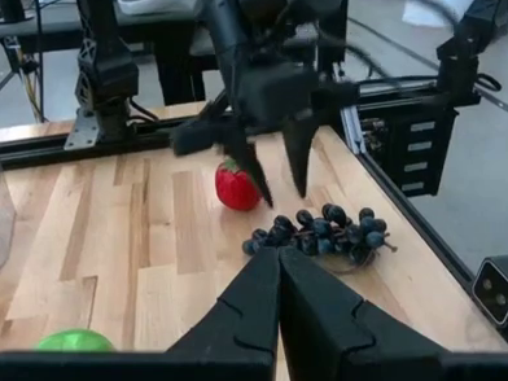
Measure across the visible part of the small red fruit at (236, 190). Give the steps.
Actual size ≈ 6.8 cm
Opposite edges: (215, 169), (254, 208)
Apparent size = √((254 - 215)² + (208 - 169)²) = 55 px
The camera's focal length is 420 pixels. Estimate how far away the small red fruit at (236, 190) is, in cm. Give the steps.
Depth = focal length · actual size / apparent size = 420 · 6.8 / 55 = 51.9 cm
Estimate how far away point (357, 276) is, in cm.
43.0
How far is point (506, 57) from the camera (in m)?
3.58
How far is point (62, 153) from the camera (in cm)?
67.7
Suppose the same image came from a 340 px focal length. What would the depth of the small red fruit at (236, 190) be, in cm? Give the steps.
Depth = focal length · actual size / apparent size = 340 · 6.8 / 55 = 42.0 cm
